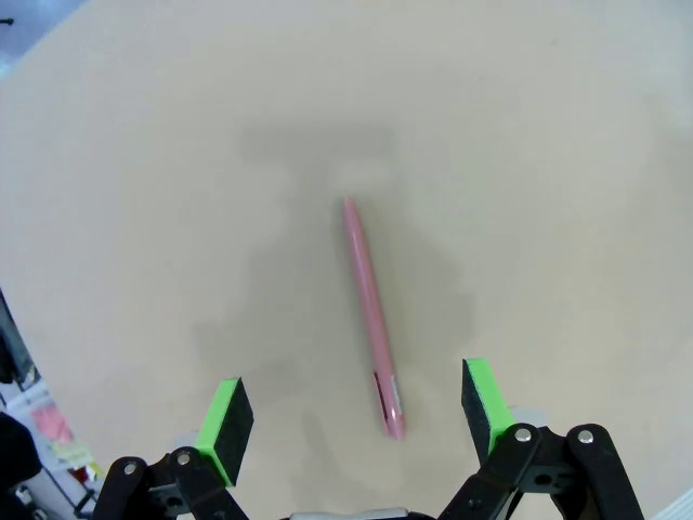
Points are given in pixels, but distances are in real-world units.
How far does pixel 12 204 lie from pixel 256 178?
19.2cm

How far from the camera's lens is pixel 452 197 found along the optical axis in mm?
203

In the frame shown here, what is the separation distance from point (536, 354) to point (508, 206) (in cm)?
9.3

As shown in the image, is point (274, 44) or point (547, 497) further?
point (547, 497)

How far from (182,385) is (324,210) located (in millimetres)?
141

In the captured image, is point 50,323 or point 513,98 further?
point 50,323

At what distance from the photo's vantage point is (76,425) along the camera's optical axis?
0.237m

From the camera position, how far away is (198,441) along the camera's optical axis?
0.107 m

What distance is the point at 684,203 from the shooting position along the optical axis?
19.9 centimetres

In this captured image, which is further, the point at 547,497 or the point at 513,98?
the point at 547,497

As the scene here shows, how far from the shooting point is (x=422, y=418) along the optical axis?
0.228 m

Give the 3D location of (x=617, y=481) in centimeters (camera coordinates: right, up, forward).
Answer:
(6.5, -5.2, 6.9)

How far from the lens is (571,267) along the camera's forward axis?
20.9 centimetres

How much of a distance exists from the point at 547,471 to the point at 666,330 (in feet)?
0.722

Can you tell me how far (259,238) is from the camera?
0.685 ft

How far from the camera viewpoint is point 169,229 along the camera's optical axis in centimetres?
20.8

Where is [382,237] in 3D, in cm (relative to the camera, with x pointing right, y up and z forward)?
(1.8, 1.6, 20.8)
